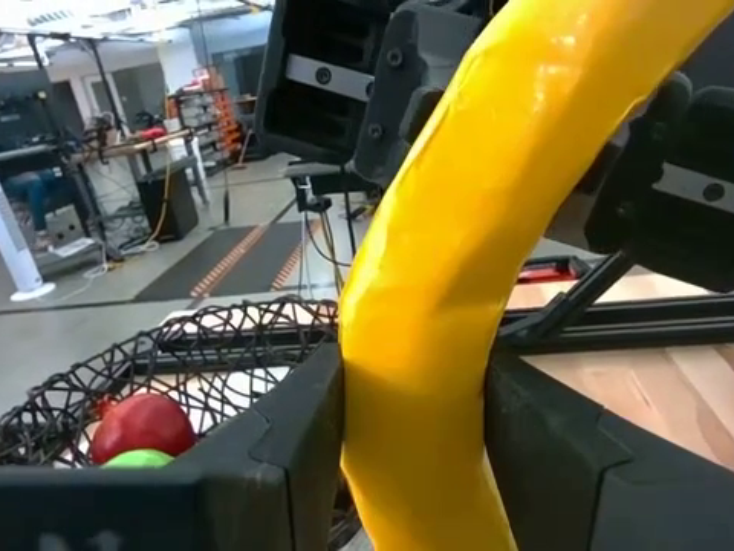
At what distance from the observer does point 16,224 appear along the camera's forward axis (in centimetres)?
336.0

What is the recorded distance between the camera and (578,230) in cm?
15.4

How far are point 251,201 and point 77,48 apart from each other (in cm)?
197.1

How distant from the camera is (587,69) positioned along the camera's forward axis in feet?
0.255

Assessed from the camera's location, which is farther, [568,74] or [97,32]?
[97,32]

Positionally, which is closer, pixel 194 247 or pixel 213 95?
pixel 194 247

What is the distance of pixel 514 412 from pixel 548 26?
0.205 ft

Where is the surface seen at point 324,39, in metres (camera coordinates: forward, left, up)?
(0.182, 0.015, 0.087)

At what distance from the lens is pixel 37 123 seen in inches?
137.94

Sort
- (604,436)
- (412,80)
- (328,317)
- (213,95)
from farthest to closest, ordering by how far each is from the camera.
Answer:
(213,95) → (328,317) → (412,80) → (604,436)

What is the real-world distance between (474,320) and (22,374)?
2.966 metres

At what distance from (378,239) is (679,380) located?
48.5 cm

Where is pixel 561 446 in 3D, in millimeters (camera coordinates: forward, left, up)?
(67, -27, -23)

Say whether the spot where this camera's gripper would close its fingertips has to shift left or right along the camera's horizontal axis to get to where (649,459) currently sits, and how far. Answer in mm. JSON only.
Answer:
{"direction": "right", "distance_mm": 24}

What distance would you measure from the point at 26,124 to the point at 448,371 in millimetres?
4293

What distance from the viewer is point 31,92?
3.452m

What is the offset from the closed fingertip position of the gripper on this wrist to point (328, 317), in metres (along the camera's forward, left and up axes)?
(0.516, 0.059, -0.033)

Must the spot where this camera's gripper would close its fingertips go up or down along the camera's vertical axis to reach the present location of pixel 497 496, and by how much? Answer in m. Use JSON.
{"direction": "down", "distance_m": 0.024}

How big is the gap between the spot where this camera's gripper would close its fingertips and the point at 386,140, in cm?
8.8

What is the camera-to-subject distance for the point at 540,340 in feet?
1.739

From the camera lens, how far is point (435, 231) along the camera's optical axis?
0.284 feet

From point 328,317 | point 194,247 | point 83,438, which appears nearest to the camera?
point 83,438

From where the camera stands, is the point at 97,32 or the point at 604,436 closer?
the point at 604,436

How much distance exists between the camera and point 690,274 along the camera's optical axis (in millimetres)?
169

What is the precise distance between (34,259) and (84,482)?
4.366 meters

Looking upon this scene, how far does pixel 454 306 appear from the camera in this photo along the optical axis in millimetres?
88

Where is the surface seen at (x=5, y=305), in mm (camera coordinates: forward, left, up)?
(3336, 2464, -203)
